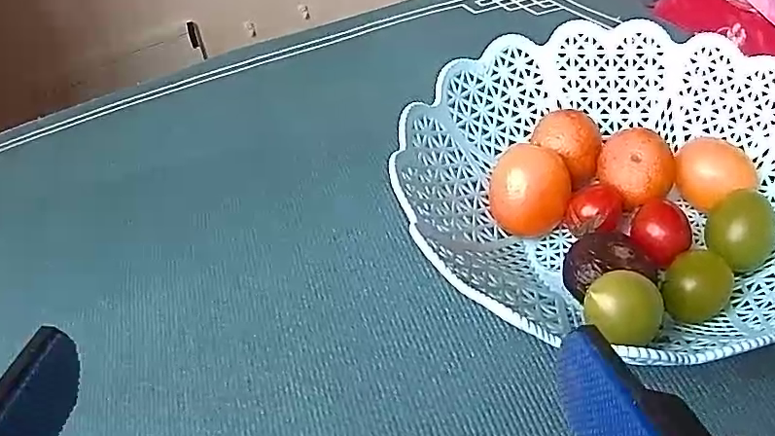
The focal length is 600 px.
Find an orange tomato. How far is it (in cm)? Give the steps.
Pixel: (526, 189)
Endpoints: (513, 233), (543, 148)
Size in pixels = √((543 - 513)² + (233 - 148)²) = 90 px
Physical size ≈ 3.9 cm
Depth = focal length · physical size / size in pixels = 600 · 3.9 / 90 = 26.0 cm
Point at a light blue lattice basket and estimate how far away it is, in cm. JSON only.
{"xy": [629, 74], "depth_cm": 29.5}
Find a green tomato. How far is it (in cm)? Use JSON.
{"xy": [623, 303], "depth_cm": 17.6}
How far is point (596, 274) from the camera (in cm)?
20.3
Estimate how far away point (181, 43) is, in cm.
140.1
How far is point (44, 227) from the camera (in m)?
0.36
